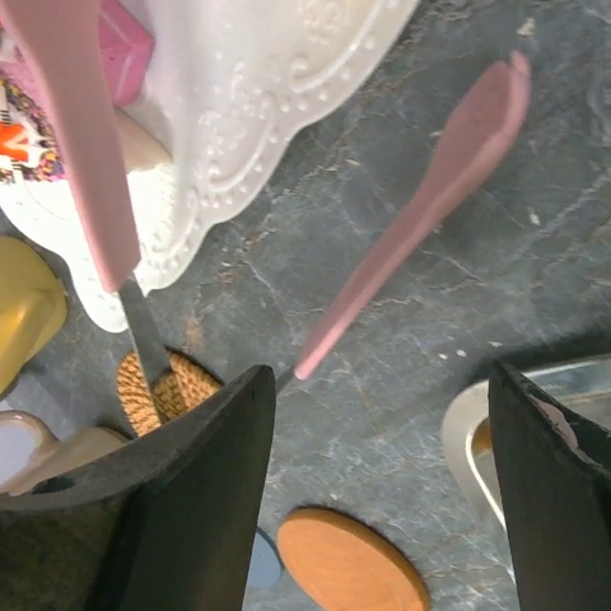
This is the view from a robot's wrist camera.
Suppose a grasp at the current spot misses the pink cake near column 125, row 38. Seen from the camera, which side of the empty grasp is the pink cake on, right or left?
left
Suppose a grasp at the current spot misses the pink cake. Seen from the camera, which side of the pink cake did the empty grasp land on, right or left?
right
